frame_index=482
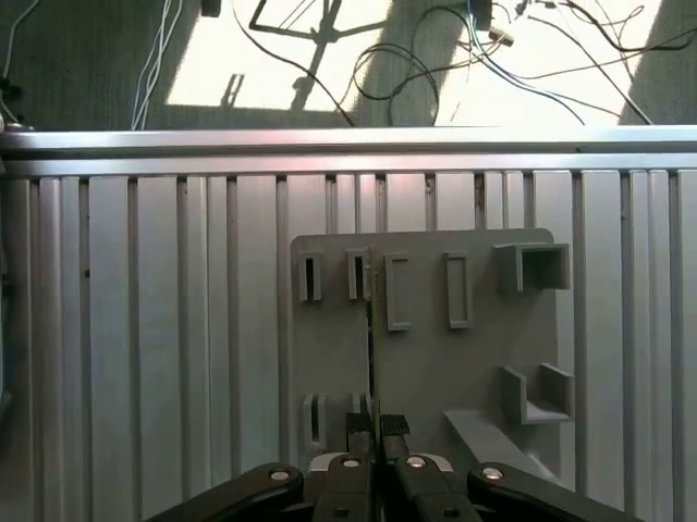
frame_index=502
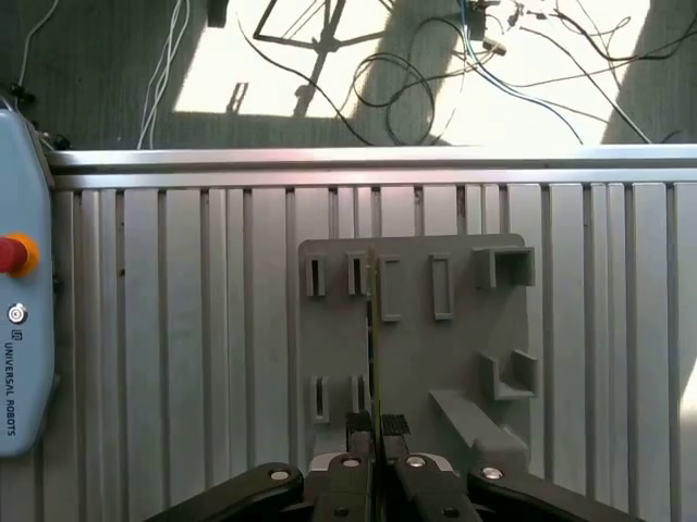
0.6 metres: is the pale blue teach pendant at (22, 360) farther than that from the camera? no
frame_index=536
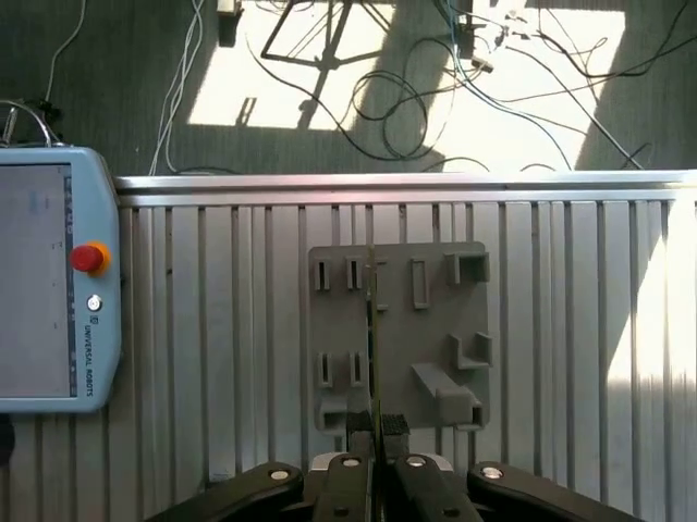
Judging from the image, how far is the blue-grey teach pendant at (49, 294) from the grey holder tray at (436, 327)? ~0.436 metres
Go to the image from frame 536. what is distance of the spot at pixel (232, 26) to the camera ~1.352 metres
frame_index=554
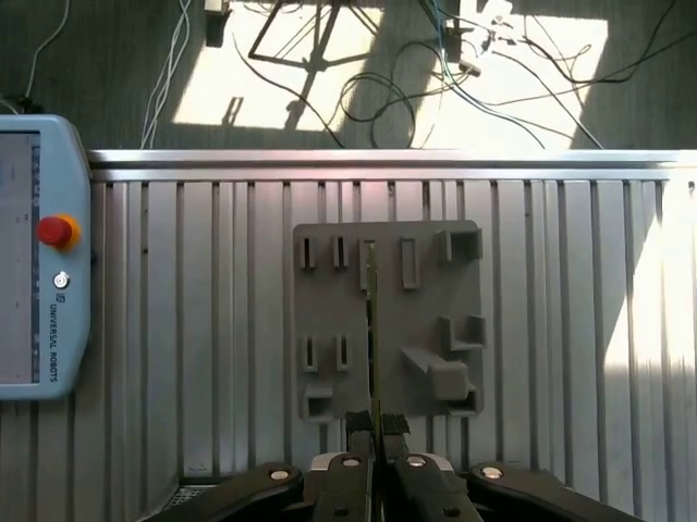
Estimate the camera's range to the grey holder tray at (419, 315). ~0.477 metres
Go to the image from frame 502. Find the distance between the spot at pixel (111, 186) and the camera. ~0.396 metres
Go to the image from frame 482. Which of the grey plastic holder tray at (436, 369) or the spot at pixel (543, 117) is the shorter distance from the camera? the grey plastic holder tray at (436, 369)
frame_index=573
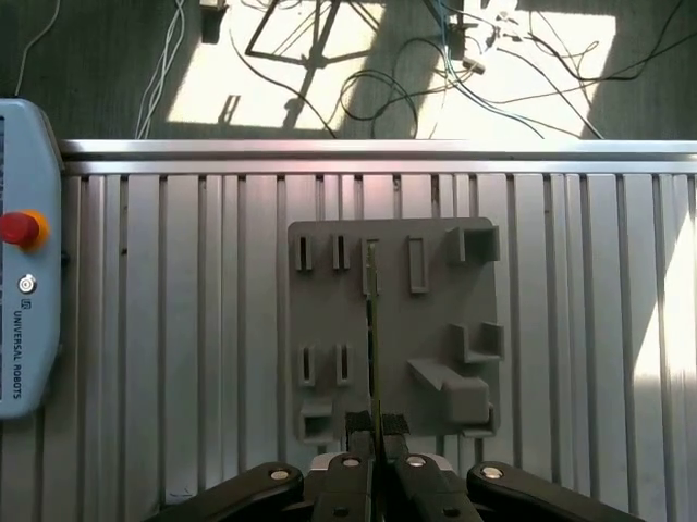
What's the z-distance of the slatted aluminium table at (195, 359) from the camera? ~0.426 metres
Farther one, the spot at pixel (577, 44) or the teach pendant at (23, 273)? the spot at pixel (577, 44)
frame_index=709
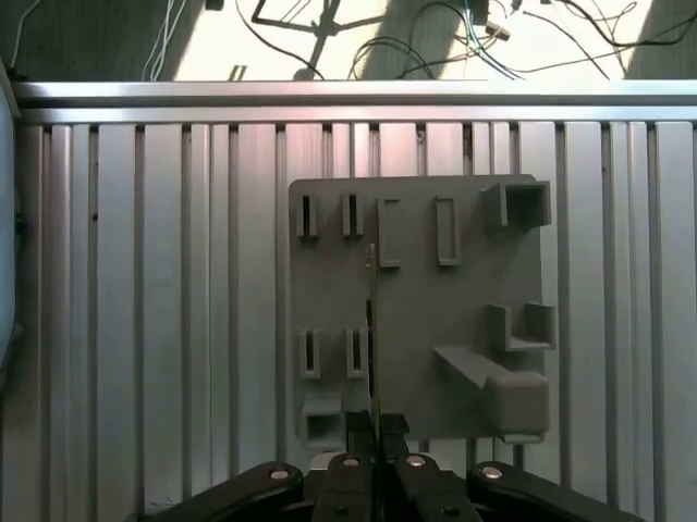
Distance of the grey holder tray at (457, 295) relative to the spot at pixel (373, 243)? ~0.081 metres
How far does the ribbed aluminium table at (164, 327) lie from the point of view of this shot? ~0.357 metres
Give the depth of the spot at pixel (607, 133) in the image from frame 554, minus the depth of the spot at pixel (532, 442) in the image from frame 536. 0.876 metres
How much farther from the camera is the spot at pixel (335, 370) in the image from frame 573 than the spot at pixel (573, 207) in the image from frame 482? 0.076 metres
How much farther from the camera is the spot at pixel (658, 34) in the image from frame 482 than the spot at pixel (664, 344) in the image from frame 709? 0.845 metres
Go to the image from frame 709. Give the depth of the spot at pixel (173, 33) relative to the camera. ~1.213 metres
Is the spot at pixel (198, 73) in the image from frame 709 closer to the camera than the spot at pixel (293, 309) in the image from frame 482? no
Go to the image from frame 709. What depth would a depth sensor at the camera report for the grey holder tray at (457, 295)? ~0.352 metres
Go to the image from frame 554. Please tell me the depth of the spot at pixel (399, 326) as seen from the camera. ~0.476 metres
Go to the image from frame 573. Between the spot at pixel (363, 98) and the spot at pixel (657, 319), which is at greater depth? the spot at pixel (363, 98)
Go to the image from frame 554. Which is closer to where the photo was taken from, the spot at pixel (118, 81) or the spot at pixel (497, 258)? the spot at pixel (497, 258)
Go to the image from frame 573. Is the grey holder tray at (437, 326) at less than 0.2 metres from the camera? no
